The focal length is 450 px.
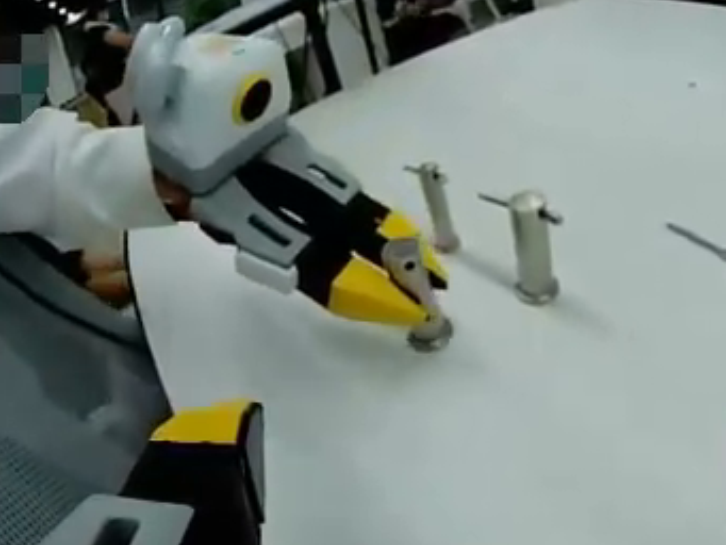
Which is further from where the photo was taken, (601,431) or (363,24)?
(363,24)

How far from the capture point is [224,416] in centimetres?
10.6

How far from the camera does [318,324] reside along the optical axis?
29.2 centimetres

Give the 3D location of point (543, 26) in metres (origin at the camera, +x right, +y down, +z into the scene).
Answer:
(0.322, -0.460, 0.709)

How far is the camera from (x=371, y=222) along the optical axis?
238 millimetres

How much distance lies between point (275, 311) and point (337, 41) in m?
1.98

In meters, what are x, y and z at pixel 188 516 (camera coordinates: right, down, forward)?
(-0.037, 0.047, 0.075)

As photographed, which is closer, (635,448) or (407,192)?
(635,448)

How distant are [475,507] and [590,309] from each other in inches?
4.93

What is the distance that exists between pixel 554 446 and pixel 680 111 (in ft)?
1.21

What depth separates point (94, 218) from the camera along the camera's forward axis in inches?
10.03

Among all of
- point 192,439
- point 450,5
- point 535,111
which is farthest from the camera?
point 450,5

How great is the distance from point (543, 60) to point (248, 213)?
530 millimetres

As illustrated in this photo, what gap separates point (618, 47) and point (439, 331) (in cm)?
56.8

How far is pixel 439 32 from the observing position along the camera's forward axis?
218.7 cm

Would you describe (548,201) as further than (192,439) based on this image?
Yes

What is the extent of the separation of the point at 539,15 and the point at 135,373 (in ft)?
3.11

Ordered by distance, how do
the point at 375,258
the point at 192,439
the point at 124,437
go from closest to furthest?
the point at 192,439 < the point at 375,258 < the point at 124,437

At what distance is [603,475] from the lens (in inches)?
6.26

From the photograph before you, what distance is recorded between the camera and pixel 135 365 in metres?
0.33

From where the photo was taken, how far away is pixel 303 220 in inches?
10.00

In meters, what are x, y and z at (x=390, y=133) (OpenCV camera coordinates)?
(0.028, -0.154, 0.489)

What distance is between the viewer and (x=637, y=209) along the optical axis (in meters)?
0.27
